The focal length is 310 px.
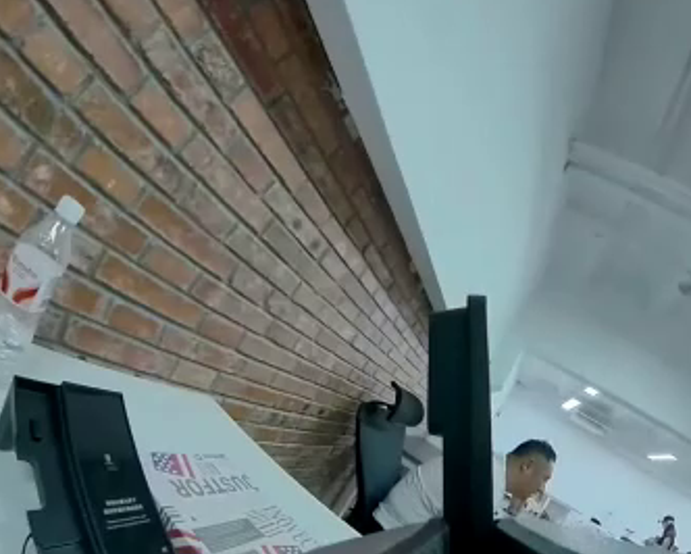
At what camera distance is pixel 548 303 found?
108.82 inches

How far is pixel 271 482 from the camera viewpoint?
47.6 centimetres

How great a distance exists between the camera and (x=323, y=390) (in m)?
1.129

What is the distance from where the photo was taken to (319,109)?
705mm

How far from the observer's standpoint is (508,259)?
1.712 metres

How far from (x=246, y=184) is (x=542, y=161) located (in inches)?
56.15

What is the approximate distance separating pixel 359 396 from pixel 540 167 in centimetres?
145.0

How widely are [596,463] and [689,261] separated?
401.0 cm

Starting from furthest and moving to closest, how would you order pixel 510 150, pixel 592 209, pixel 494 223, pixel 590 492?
pixel 590 492
pixel 592 209
pixel 494 223
pixel 510 150

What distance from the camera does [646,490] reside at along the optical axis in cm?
269.5

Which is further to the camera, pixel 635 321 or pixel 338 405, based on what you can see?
pixel 635 321

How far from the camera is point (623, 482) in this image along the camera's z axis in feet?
9.785

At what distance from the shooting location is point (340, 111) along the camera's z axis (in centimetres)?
74.2

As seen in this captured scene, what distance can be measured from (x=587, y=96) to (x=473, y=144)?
4.414 feet

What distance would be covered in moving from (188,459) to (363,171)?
74.2 centimetres

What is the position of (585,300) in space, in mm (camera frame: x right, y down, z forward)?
(2363, 118, 2571)

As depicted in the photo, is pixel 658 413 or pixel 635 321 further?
pixel 635 321

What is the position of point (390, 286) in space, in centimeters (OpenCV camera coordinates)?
(16.2, 3.2, 118.8)

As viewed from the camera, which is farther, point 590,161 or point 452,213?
point 590,161

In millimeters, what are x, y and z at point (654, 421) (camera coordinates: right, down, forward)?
(2832, 1231, 1769)

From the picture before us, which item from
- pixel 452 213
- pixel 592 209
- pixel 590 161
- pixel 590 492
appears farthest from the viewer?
pixel 590 492

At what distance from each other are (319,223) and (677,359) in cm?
341.1

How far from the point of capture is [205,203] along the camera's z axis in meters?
0.624
